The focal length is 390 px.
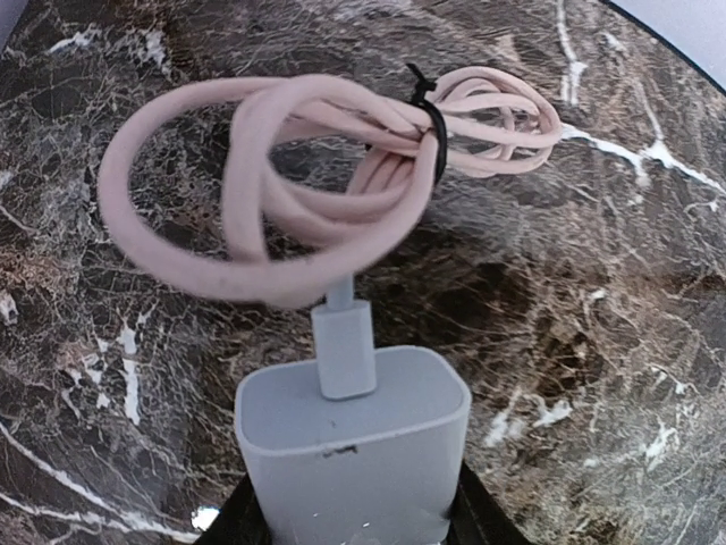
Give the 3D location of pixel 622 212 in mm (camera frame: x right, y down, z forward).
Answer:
(128, -29, 153)

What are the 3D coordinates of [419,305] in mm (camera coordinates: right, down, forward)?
(24, 12, 142)

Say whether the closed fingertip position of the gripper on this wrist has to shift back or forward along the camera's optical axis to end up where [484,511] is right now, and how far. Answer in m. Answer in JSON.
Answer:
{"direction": "back", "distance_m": 0.024}

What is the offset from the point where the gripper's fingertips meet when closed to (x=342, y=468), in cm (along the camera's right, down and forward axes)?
(-0.4, -2.1, -3.1)

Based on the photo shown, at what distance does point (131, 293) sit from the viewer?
13.0 cm

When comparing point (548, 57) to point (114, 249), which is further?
point (548, 57)

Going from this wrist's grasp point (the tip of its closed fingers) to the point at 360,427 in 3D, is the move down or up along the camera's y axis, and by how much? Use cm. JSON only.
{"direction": "up", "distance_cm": 2.8}

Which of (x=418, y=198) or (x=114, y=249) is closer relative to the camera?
(x=418, y=198)

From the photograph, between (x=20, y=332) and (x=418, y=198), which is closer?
(x=418, y=198)

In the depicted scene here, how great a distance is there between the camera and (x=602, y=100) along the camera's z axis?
0.503 ft

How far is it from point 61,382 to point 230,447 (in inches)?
3.06

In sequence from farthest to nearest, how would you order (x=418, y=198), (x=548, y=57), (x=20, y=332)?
(x=548, y=57)
(x=20, y=332)
(x=418, y=198)

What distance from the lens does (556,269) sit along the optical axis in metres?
0.148

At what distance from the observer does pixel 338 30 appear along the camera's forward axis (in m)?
0.140

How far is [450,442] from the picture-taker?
0.065 m

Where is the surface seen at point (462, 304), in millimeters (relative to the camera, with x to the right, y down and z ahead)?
(41, 12, 143)

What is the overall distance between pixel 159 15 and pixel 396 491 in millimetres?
194

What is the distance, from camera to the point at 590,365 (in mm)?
150

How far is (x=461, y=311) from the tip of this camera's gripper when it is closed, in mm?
75

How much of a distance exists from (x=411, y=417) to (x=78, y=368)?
5.40 inches

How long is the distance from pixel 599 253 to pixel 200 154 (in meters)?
0.173

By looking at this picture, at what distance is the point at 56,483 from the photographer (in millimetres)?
124

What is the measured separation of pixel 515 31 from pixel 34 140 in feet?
0.743

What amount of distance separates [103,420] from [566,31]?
0.281 m

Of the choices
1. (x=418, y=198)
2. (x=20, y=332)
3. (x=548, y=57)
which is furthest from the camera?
(x=548, y=57)

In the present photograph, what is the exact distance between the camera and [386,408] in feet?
0.217

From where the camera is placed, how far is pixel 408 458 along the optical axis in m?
0.063
